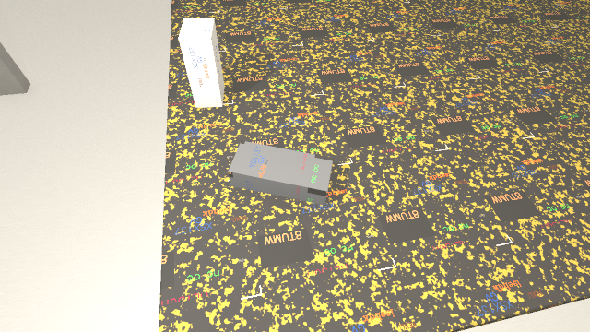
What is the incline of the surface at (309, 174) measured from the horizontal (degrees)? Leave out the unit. 0
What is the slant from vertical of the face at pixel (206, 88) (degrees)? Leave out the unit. 0
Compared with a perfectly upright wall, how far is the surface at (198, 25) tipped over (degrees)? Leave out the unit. 90
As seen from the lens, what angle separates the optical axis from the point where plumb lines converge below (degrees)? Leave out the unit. 38
